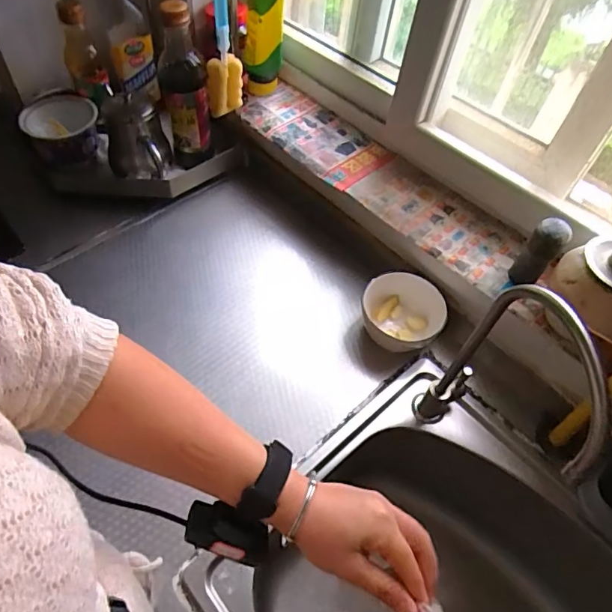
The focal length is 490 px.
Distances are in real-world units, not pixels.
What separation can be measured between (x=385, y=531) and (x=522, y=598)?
1.522 ft

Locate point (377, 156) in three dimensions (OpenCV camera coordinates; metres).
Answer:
(0.113, -0.240, 0.771)

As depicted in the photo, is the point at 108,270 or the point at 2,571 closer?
the point at 2,571

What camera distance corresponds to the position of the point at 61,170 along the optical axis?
2.774ft

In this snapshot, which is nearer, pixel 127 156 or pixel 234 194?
pixel 127 156

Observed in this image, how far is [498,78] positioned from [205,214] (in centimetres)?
52.4

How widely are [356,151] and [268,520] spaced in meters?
0.571

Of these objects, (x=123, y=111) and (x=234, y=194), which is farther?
(x=234, y=194)

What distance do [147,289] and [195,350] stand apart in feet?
0.458

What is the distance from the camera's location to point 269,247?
802 millimetres

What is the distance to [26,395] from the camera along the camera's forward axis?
0.283 metres

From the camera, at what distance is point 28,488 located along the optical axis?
233mm

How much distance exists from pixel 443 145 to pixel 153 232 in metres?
0.483

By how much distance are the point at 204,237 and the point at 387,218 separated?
1.006 ft

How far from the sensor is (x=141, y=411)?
1.153ft

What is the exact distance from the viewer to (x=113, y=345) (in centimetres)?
34.6

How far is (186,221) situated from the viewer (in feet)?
2.709

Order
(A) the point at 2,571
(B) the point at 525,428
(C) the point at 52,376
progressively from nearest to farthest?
(A) the point at 2,571 → (C) the point at 52,376 → (B) the point at 525,428

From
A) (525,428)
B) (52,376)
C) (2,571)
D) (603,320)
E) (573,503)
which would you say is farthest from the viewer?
(525,428)

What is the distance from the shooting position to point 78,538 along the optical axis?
0.818 feet

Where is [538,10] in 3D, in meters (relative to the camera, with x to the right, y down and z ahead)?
(0.315, -0.405, 0.667)

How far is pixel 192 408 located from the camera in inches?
14.75

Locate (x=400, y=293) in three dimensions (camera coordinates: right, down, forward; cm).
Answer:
(13.6, -2.1, 72.4)
